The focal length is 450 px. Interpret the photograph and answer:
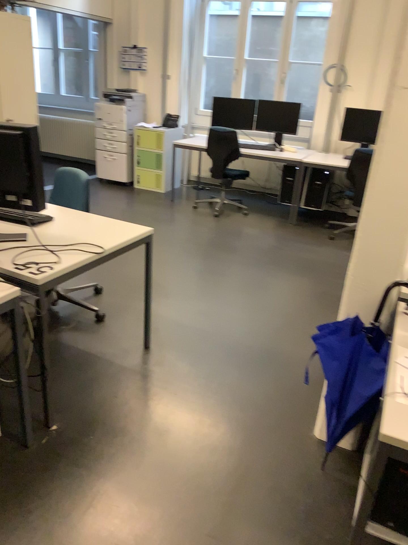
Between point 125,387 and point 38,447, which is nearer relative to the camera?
point 38,447

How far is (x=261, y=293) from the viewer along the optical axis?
3400mm

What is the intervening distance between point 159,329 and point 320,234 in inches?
103

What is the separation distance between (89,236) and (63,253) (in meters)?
0.24

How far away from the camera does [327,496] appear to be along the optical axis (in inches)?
70.0

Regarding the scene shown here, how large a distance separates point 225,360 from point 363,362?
1.07 meters

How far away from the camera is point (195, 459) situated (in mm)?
1895

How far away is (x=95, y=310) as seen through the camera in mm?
2900

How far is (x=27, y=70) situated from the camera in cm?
436

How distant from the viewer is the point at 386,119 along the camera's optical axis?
1518 millimetres

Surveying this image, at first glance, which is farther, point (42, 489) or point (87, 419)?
point (87, 419)

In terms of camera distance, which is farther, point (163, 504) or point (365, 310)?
point (365, 310)

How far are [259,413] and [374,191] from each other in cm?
118

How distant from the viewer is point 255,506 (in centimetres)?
170

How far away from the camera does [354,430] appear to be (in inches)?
73.8

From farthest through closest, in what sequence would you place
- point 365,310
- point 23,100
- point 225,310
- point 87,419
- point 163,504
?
point 23,100 → point 225,310 → point 87,419 → point 365,310 → point 163,504

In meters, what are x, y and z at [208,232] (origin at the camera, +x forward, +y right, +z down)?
(4.70, 0.05, -0.36)

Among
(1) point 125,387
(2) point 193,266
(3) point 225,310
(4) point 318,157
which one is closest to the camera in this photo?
(1) point 125,387

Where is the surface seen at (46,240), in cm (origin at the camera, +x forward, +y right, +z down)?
(210, -73, -12)

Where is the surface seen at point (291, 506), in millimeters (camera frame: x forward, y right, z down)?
(1714, 333, 908)

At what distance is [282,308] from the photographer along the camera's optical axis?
3197mm

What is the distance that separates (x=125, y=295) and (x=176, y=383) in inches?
40.9

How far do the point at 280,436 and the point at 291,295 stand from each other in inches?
58.2
